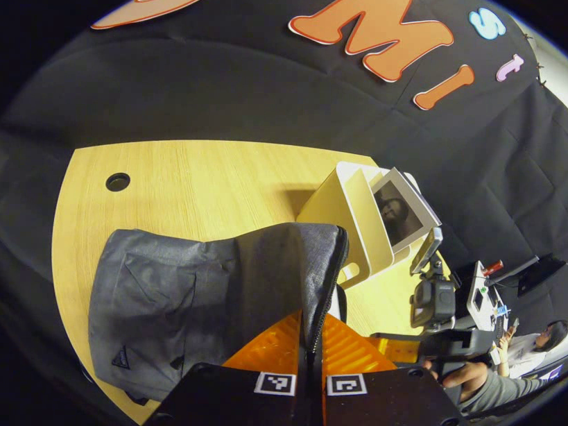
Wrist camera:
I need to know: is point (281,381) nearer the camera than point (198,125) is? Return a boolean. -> True
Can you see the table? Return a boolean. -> True
